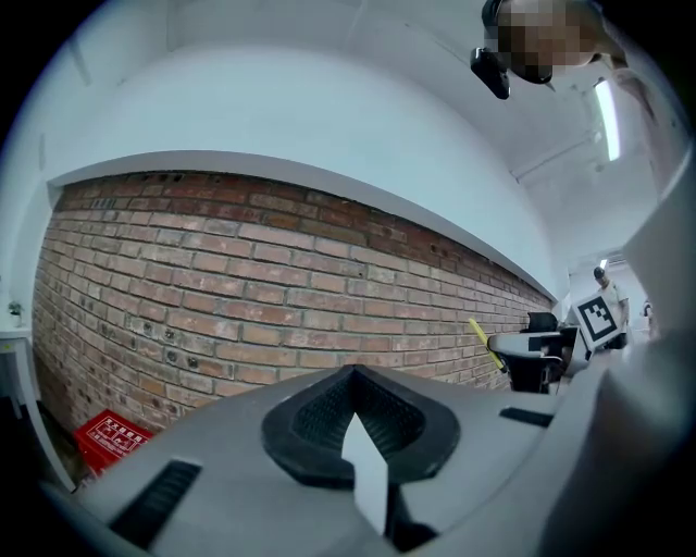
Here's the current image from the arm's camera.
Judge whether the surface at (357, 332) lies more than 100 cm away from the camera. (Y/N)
N.
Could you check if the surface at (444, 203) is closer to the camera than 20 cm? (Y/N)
N.
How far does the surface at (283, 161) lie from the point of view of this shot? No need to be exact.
The camera is 37 cm from the surface at (283, 161).
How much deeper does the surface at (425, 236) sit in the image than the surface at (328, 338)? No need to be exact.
The surface at (425, 236) is farther by 20 cm.
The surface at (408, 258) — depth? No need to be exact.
That's 62 cm.
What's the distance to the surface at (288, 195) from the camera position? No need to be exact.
About 50 cm from the camera.
